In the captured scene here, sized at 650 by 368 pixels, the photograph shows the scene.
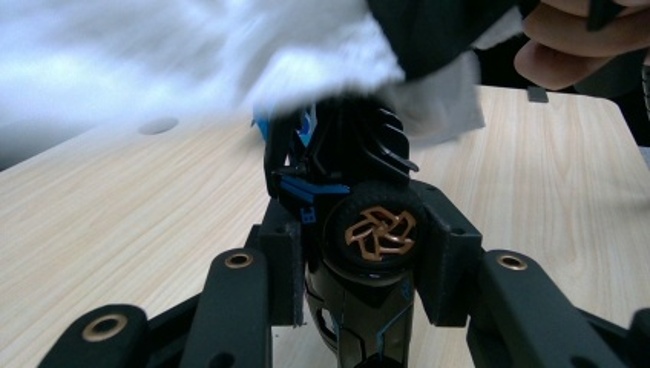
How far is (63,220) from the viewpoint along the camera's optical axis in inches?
11.25

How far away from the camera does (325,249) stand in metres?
0.083

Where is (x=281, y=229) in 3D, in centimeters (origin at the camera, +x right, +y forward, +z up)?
(-1.0, 7.8, -1.1)

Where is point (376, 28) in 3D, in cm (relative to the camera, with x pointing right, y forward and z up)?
(1.2, 7.5, 3.5)

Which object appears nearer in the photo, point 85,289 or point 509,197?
point 85,289

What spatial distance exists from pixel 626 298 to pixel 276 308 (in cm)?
22.6

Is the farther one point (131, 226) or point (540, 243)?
point (131, 226)

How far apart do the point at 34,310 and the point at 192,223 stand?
0.111m

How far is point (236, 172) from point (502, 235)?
0.236 meters

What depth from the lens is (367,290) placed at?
85 millimetres

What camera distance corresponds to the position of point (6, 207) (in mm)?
306

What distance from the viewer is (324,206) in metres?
0.082

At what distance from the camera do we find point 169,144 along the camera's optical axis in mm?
380

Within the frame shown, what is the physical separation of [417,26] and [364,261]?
0.054 metres

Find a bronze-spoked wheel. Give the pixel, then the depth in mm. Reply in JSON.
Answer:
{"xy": [373, 230], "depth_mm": 81}

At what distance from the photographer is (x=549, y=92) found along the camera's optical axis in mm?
421

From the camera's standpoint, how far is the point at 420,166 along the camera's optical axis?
0.315 m

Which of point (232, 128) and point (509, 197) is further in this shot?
point (232, 128)
